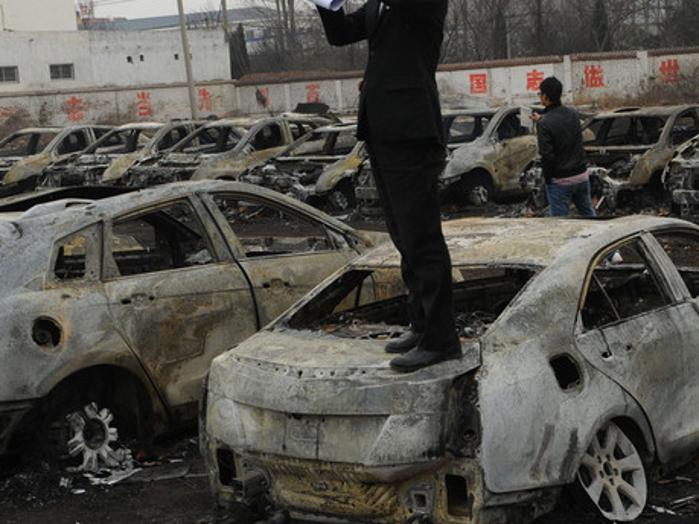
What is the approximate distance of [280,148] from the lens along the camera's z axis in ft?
69.2

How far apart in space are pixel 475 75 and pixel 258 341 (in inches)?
1417

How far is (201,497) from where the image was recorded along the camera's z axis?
247 inches

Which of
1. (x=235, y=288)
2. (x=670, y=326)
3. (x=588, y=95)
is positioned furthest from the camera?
(x=588, y=95)

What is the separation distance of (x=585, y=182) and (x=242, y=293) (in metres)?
4.86

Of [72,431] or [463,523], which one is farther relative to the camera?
[72,431]

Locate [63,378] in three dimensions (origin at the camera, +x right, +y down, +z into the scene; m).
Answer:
(-1.55, 0.63, 6.53)

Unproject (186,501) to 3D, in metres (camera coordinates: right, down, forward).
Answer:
(-0.84, 1.24, 6.22)

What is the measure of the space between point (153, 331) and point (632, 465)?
2.92 metres

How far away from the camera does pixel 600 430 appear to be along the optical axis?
531 cm

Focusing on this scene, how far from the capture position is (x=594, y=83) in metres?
38.2

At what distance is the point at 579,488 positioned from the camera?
5170mm

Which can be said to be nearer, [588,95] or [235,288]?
[235,288]

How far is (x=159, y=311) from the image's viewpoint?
700 centimetres

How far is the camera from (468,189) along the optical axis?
18.6 meters

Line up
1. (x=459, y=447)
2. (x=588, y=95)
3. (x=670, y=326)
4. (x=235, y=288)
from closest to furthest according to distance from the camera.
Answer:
(x=459, y=447) → (x=670, y=326) → (x=235, y=288) → (x=588, y=95)

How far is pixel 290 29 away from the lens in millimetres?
63627

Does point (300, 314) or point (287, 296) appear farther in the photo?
point (287, 296)

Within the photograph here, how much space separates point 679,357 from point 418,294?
1.39 meters

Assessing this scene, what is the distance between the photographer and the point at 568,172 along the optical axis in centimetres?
1119

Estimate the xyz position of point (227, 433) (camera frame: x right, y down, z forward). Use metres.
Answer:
(-0.56, 0.78, 5.50)

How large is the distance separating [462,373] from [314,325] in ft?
4.20

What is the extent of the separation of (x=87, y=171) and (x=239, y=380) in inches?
752
